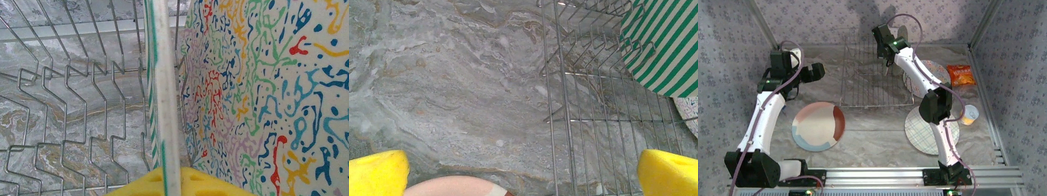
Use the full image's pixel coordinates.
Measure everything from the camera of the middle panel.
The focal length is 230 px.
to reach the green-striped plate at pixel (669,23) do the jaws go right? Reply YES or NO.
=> YES.
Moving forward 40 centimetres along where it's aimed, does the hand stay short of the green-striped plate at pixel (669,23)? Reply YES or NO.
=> NO.
